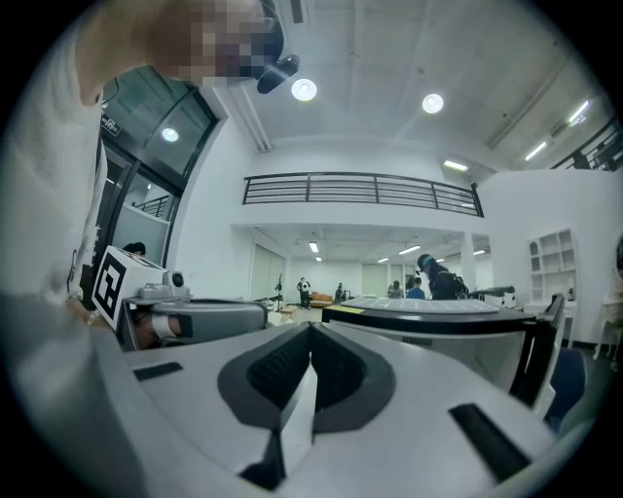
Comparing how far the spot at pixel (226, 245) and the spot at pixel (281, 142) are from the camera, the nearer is the spot at pixel (226, 245).
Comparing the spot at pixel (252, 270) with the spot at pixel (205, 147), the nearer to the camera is the spot at pixel (205, 147).
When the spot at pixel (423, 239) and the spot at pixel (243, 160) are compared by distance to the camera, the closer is the spot at pixel (243, 160).
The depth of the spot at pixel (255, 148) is 3.63m.
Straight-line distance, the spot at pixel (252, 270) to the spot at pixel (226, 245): 1.44m.
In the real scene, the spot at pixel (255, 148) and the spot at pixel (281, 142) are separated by 0.81m, point to point.
